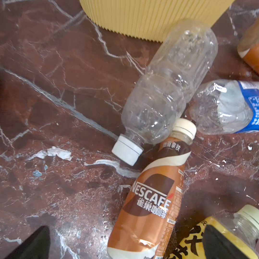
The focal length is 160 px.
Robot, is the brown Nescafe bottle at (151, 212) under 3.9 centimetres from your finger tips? no
